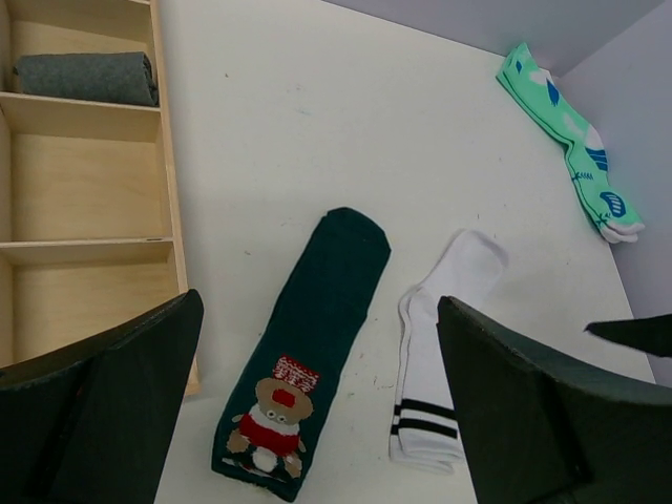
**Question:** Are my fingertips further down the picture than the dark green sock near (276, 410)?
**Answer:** no

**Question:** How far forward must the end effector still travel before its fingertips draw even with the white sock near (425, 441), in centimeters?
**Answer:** around 3.5 cm

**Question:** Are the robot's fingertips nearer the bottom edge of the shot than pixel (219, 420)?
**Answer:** no

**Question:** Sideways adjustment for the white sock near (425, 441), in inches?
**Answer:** right 3.8 in

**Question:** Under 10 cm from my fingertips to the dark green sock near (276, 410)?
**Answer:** no

